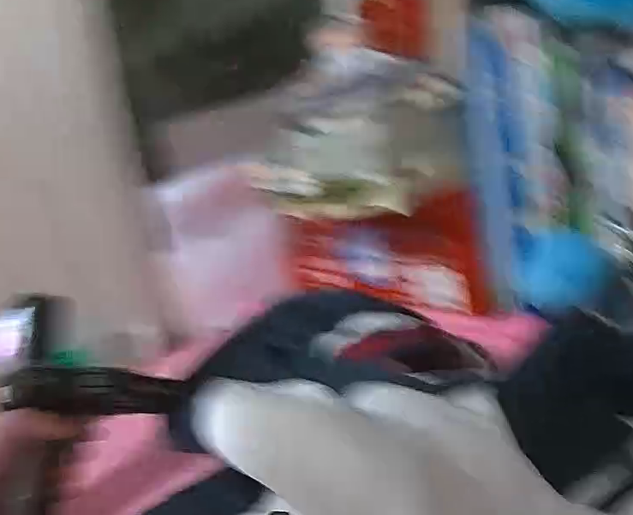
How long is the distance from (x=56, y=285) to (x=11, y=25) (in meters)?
0.34

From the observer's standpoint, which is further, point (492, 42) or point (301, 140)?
point (301, 140)

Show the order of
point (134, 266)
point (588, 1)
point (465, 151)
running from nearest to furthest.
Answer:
point (588, 1), point (465, 151), point (134, 266)

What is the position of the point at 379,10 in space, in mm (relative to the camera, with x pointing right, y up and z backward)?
(50, 245, -607)

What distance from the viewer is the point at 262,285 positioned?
886mm

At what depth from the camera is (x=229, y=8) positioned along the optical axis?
0.87 metres

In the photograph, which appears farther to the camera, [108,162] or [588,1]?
[108,162]

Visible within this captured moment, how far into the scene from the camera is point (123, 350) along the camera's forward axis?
2.503ft

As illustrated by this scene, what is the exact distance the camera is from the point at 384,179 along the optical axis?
1.840 feet

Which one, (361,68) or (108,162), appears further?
(108,162)

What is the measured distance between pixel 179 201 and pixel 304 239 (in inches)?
6.79

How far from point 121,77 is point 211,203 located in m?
0.21

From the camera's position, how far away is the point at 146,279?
824 millimetres

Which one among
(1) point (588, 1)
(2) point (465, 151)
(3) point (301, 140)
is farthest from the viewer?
(3) point (301, 140)

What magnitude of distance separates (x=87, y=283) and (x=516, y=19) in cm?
57.8

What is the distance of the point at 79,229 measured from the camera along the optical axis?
2.562 feet

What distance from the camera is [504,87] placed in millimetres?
510

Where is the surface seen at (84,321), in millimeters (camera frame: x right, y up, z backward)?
(-298, -69, -785)

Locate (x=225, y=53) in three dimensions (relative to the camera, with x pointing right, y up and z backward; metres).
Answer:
(-0.135, 0.284, -0.868)

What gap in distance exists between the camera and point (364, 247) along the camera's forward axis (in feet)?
2.31

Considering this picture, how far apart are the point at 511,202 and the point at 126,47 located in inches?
21.60

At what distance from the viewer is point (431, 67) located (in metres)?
0.55

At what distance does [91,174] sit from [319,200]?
33.3cm
